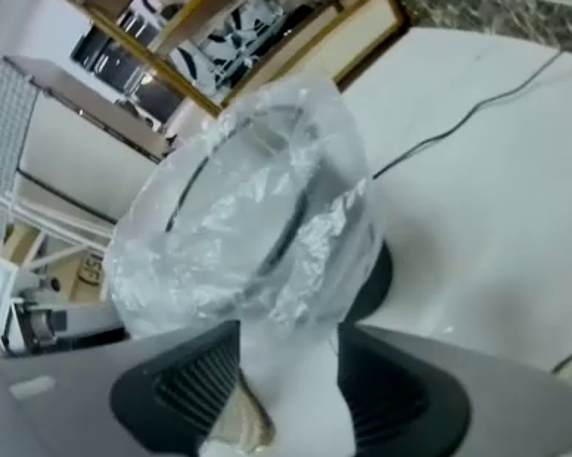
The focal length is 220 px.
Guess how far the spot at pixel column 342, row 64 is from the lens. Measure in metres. 0.536m
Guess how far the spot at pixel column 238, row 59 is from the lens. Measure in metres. 1.093m
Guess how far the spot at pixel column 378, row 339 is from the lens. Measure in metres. 0.083m
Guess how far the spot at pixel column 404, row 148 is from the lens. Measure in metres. 0.394m
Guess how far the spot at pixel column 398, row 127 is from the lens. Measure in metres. 0.420m
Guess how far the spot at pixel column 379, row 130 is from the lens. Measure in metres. 0.452m
